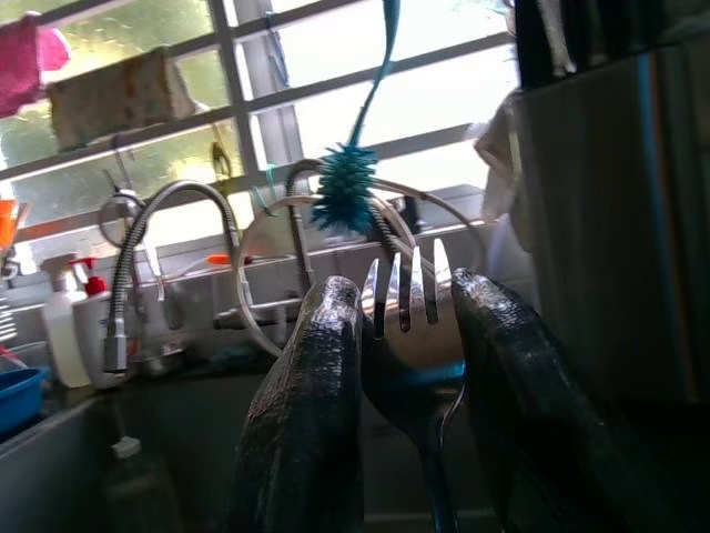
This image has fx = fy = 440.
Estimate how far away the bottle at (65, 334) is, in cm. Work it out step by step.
Real size: about 20.0 cm
Opposite edges: (61, 256), (68, 386)
Size in the image = sqrt((68 - 61)^2 + (386 - 256)^2) = 130 px
Depth = focal length * real size / size in the image = 440 * 20.0 / 130 = 67.7 cm
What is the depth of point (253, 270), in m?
0.637
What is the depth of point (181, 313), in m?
0.669
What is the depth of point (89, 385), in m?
0.668
